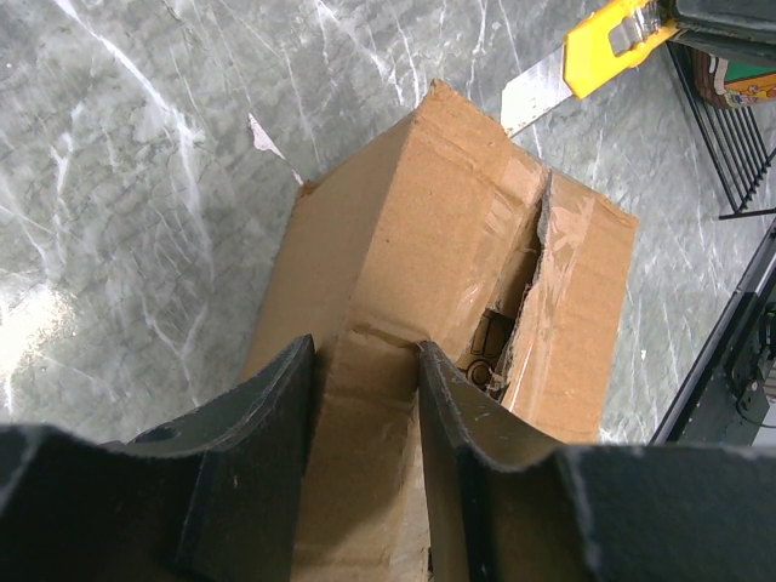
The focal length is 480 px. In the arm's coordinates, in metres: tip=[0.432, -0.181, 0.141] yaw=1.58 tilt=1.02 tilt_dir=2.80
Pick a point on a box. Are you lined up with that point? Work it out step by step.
Box: at (414, 241)
Where the gripper would land, going straight down: (367, 350)
Gap right in the picture: about 0.008 m
Gap up in the picture: about 0.033 m
Picture right, in the arm's axes = (cos(yaw), sin(yaw)) = (cos(1.58), sin(1.58)) = (-0.009, 1.000)
Picture up, in the arm's axes = (-sin(yaw), cos(yaw)) = (-1.000, -0.009)
Move = gap right * picture right + gap up * picture up = 0.008 * (-0.009, 1.000) + 0.033 * (-1.000, -0.009) = (-0.033, 0.008) m
Target = tip + move = (0.432, -0.181) + (-0.033, 0.008) = (0.399, -0.173) m
Length of the move = sqrt((-0.033)^2 + 0.008^2) = 0.034 m
Lined up (within 0.02 m)? 0.034 >= 0.02, so no
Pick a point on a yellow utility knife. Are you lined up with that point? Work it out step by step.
Yellow utility knife: at (618, 36)
Where the gripper would land, going straight down: (367, 350)
Gap right in the picture: about 0.077 m
Gap up in the picture: about 0.108 m
Picture right, in the arm's axes = (cos(yaw), sin(yaw)) = (cos(1.58), sin(1.58)) = (-0.009, 1.000)
Picture up, in the arm's axes = (-sin(yaw), cos(yaw)) = (-1.000, -0.009)
Move = gap right * picture right + gap up * picture up = 0.077 * (-0.009, 1.000) + 0.108 * (-1.000, -0.009) = (-0.109, 0.076) m
Target = tip + move = (0.432, -0.181) + (-0.109, 0.076) = (0.323, -0.105) m
Length of the move = sqrt((-0.109)^2 + 0.076^2) = 0.133 m
Lined up (within 0.02 m)? 0.133 >= 0.02, so no
